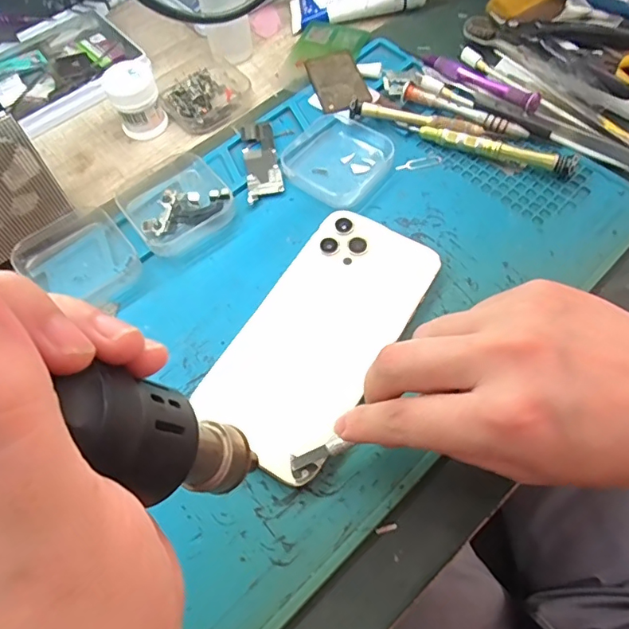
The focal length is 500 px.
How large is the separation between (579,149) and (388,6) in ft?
0.66

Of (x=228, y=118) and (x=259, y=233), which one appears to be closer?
(x=259, y=233)

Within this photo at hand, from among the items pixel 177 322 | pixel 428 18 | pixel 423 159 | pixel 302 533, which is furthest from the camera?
pixel 428 18

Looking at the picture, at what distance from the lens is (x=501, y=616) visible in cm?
40.9

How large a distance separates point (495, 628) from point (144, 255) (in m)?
0.39

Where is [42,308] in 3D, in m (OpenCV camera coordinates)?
(-0.064, -0.001, 0.118)

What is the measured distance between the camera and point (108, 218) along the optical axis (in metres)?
0.32

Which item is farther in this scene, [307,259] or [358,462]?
[307,259]

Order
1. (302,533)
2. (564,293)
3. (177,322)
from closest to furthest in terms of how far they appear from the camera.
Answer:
(564,293), (302,533), (177,322)

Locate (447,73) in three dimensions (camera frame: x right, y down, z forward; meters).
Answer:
(0.099, -0.180, 0.376)

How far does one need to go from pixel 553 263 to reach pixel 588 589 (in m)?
0.31

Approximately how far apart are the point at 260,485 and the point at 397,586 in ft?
0.26

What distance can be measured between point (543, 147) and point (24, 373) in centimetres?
35.6

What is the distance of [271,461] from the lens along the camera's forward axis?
0.819 ft

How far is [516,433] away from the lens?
169mm

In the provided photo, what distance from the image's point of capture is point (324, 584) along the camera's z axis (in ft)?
0.76

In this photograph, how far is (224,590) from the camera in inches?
9.11

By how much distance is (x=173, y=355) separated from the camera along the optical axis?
0.29 meters

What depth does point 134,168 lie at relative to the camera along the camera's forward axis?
365 millimetres

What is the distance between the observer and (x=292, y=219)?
0.33 m

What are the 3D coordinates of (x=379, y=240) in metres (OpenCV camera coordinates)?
(0.040, -0.045, 0.308)

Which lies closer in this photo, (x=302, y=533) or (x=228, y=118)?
(x=302, y=533)

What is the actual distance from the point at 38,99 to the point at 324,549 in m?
0.39
